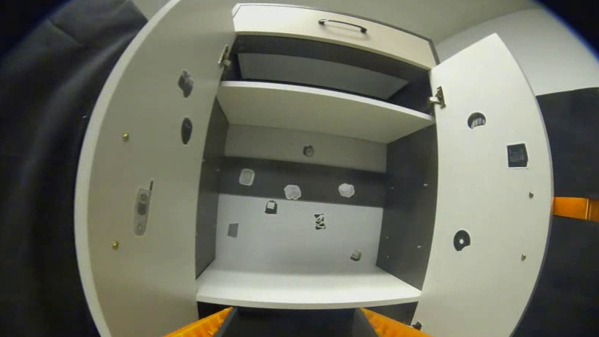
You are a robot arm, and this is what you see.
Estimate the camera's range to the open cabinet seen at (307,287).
42 centimeters

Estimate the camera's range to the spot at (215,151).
50 centimeters

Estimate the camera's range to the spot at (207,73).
32 centimeters

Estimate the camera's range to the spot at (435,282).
34 centimeters

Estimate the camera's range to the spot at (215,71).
36 centimeters

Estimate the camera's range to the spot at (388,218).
62 centimeters

